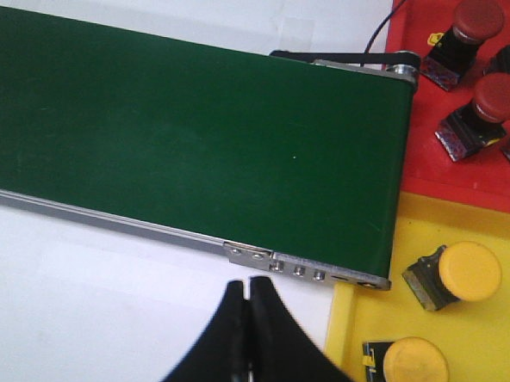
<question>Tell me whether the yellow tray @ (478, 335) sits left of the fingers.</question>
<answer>No</answer>
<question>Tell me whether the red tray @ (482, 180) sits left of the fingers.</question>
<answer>No</answer>
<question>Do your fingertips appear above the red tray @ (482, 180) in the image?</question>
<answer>No.</answer>
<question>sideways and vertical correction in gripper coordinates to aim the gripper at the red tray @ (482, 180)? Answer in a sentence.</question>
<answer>The in-plane displacement from the gripper axis to the red tray @ (482, 180) amounts to 196 millimetres right and 43 millimetres down.</answer>
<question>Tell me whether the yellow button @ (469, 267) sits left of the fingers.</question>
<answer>No</answer>
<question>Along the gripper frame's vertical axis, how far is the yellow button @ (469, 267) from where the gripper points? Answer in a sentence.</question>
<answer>The TCP, moving up or down in the gripper's own frame to center on the yellow button @ (469, 267), needs to go 66 millimetres down.</answer>
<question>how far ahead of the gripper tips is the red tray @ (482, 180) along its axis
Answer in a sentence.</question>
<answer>Depth-wise, along the approach, the red tray @ (482, 180) lies in front of the fingers by 248 millimetres.</answer>
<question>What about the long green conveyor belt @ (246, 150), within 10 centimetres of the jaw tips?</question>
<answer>No</answer>
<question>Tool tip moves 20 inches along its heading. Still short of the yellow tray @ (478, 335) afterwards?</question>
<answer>No</answer>
